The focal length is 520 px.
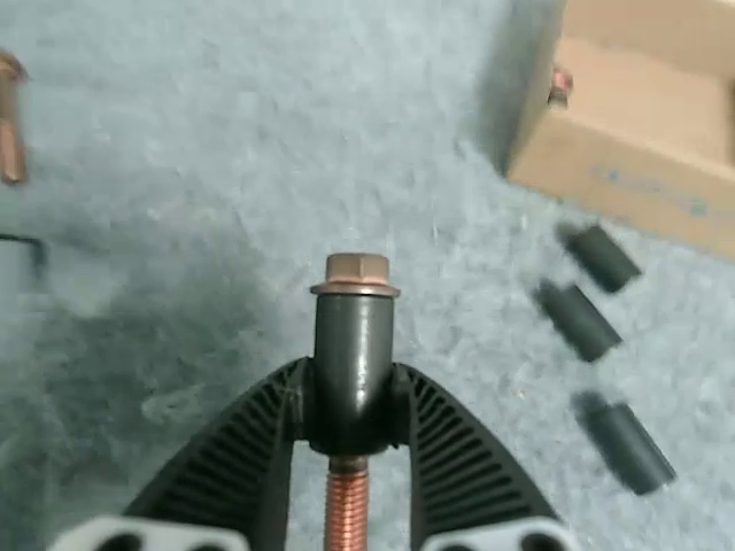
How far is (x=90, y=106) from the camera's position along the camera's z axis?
0.261 m

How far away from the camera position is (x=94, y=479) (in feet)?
0.594

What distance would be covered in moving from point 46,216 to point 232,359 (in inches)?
4.18

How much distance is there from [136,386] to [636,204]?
24.6 centimetres

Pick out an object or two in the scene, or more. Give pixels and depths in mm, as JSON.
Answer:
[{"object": "copper bolt", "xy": [353, 271], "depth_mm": 123}, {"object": "black sleeve", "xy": [348, 357], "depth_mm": 118}]

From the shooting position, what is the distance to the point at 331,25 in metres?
0.324

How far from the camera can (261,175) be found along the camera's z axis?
25.8cm

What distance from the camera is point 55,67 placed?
0.271 meters

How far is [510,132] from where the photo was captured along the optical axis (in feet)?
0.991

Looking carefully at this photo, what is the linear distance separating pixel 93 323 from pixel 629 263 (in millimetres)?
243

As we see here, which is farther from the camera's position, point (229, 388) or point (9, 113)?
point (9, 113)

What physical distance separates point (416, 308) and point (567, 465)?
0.090 metres

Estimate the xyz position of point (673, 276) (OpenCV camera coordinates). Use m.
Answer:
(0.152, 0.000, 0.270)

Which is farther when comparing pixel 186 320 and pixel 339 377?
pixel 186 320

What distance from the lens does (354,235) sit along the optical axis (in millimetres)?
249

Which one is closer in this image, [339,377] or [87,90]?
[339,377]

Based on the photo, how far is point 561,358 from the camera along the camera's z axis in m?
0.235

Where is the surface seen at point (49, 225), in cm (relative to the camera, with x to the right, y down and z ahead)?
(-14.3, -2.2, 22.5)
